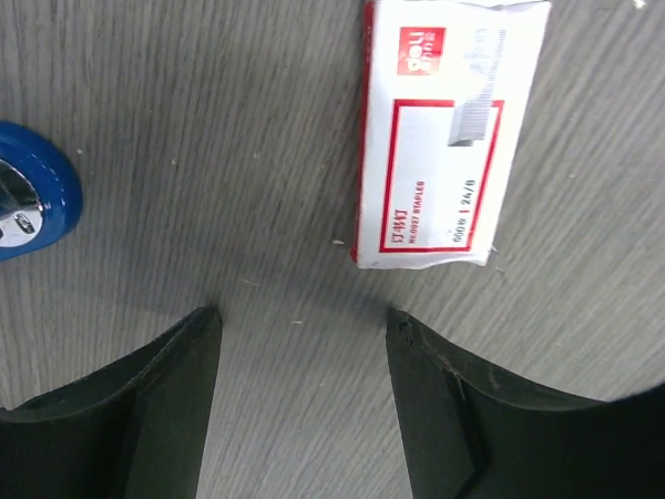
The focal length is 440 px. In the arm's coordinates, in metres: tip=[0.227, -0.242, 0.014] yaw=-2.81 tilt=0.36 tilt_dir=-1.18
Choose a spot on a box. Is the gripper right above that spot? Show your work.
Box: at (451, 62)
Going straight down, the gripper lands at: (301, 314)
Error right in the image ≈ 0.035 m
Error up in the image ≈ 0.081 m
Image right, in the arm's axes = (cos(yaw), sin(yaw)) = (cos(-2.81), sin(-2.81)) = (-0.946, -0.326)
Image up, in the arm's axes = (-sin(yaw), cos(yaw)) = (0.326, -0.946)
Move = error right × image right + error up × image up = 0.035 × (-0.946, -0.326) + 0.081 × (0.326, -0.946) = (-0.007, -0.088) m
Goal = tip + move = (0.227, -0.242) + (-0.007, -0.088) = (0.220, -0.330) m
Distance to move = √((-0.007)² + (-0.088)²) = 0.088 m
Lined up (within 0.02 m)? 0.088 ≥ 0.02, so no
